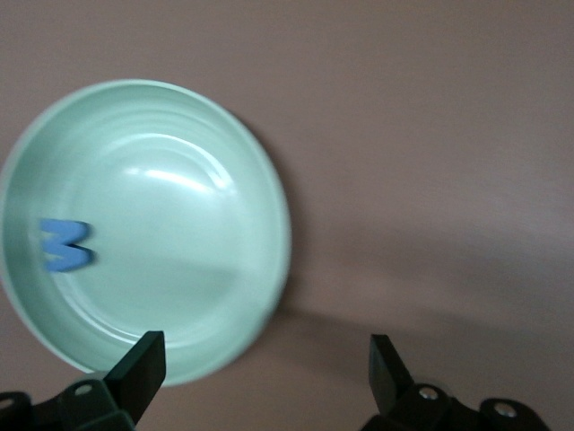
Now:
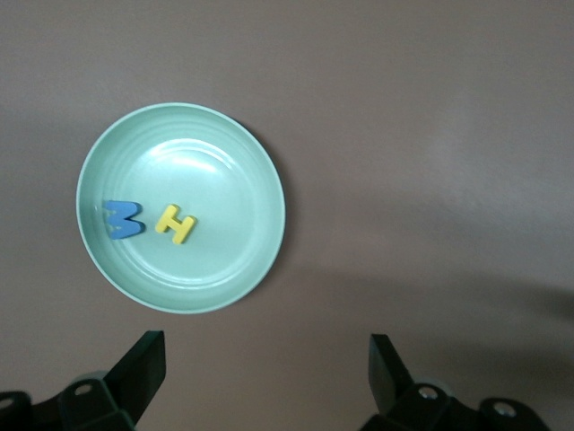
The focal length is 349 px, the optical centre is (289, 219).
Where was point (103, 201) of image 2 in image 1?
[38, 219]
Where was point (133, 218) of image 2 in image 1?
[78, 244]
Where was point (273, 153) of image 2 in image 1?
[274, 155]
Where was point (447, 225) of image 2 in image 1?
[532, 261]
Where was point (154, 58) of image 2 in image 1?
[117, 29]
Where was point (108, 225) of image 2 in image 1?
[44, 254]
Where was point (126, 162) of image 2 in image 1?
[72, 166]
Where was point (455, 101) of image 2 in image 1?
[540, 77]
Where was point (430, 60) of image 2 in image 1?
[501, 20]
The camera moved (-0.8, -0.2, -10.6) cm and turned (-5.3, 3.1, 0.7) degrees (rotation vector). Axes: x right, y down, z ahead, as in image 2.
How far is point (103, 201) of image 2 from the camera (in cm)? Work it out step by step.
Match in image 1: (38, 219)
Lens distortion: small
Without the rotation = (38, 219) rotated by (5.3, -3.1, -0.7) degrees = (7, 189)
Disparity in x = 7 - 103 = -96 px
Pixels from centre = 7 - 289 = -282 px
Depth = (focal length × move right - pixels from centre × move ahead) / disparity = (349 × (-0.8) - (-282) × (-10.6)) / (-96) = (-279.2 - 2989.2) / (-96) = -3268.4 / (-96) = 34.0 cm
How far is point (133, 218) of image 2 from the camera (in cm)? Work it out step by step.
Match in image 1: (78, 244)
Lens distortion: small
Without the rotation = (78, 244) rotated by (5.3, -3.1, -0.7) degrees = (52, 215)
Disparity in x = 52 - 133 = -81 px
Pixels from centre = 52 - 289 = -237 px
Depth = (focal length × move right - pixels from centre × move ahead) / disparity = (349 × (-0.8) - (-237) × (-10.6)) / (-81) = (-279.2 - 2512.2) / (-81) = -2791.4 / (-81) = 34.5 cm
